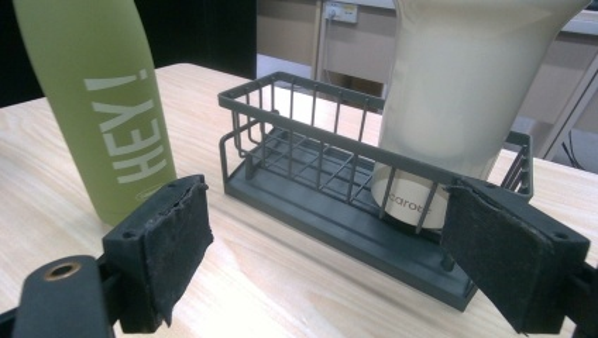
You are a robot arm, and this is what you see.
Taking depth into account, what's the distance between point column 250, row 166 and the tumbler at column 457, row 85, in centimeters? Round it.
Best guess: 20 centimeters.
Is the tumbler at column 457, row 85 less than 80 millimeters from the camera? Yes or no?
No
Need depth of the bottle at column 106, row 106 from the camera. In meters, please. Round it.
It's about 0.20 meters away.
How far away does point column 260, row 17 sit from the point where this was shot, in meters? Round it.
I'd estimate 1.81 meters.
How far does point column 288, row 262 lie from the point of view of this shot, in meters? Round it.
0.25 meters from the camera.
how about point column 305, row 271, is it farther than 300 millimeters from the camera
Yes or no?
No
